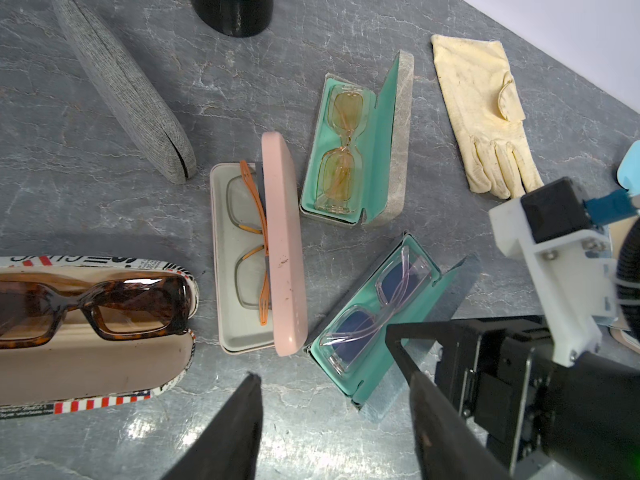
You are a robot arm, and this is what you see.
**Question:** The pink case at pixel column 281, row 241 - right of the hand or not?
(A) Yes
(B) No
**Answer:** B

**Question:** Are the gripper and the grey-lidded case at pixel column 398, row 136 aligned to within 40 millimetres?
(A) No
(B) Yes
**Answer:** A

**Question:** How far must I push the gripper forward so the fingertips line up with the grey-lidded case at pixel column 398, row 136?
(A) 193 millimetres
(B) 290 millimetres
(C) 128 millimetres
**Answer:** A

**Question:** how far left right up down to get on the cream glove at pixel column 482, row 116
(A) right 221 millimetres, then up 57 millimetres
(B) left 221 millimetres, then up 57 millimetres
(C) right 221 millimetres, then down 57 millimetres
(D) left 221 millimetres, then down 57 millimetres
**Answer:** A

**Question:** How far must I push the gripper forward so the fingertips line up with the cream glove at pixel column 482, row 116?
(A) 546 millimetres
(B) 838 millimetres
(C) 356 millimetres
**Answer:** C

